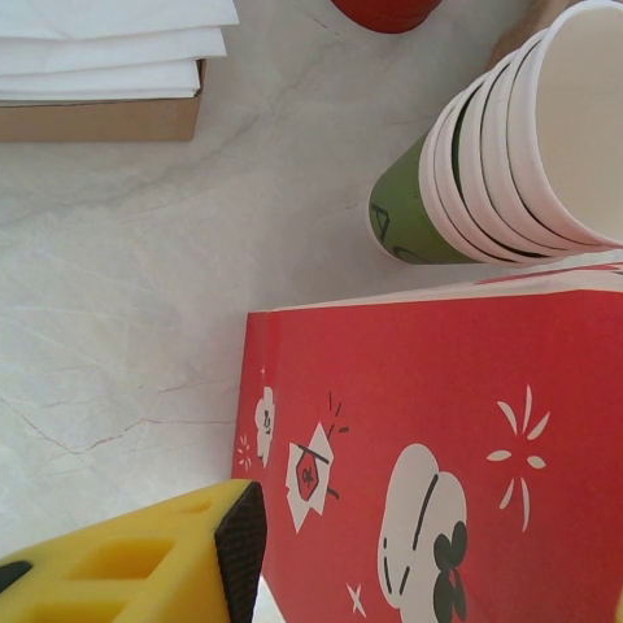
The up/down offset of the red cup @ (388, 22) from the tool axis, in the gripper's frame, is 3.8 inches up.
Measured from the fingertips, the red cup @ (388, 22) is 12.6 inches away.
